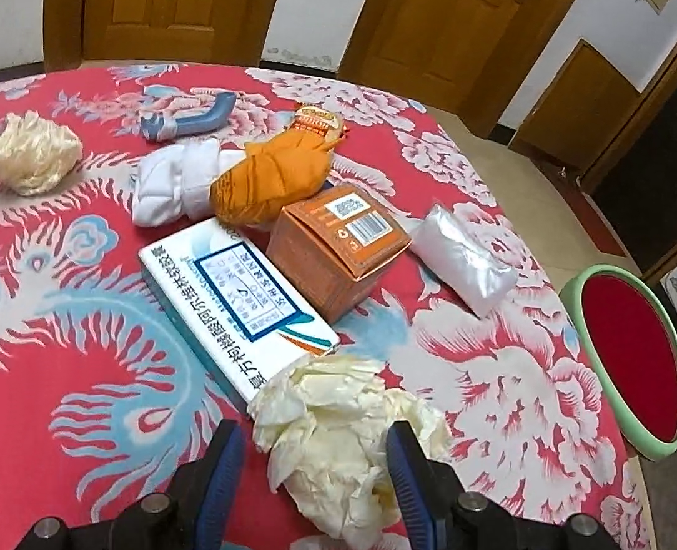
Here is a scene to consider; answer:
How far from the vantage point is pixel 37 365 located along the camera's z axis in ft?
0.414

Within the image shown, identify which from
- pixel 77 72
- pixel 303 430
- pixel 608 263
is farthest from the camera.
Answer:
pixel 608 263

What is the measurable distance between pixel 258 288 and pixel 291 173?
2.02 inches

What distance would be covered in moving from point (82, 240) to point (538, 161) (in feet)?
8.581

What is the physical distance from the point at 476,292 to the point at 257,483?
159 mm

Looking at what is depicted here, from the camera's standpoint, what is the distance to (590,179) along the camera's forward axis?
2.277 metres

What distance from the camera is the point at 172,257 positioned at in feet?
0.527

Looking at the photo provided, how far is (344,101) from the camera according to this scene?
375 mm

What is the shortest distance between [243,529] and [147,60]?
6.525ft

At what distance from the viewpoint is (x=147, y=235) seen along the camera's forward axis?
0.188 m

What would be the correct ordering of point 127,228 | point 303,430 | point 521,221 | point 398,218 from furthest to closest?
point 521,221, point 398,218, point 127,228, point 303,430

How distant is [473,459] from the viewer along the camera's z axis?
6.51 inches

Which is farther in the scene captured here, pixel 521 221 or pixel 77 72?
pixel 521 221

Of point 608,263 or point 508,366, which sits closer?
point 508,366

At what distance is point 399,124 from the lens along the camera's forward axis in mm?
379

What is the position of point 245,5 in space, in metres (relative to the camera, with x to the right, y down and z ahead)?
(-0.393, -1.246, 1.394)

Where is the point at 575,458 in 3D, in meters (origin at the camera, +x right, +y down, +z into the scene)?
(0.149, 0.106, 0.184)

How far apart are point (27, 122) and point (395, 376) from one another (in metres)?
0.268

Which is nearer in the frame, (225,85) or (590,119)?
(225,85)

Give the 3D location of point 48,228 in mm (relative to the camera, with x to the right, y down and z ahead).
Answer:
(-161, -33, 170)

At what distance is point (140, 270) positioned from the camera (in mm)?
174

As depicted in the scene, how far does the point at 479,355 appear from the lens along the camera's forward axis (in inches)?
8.23
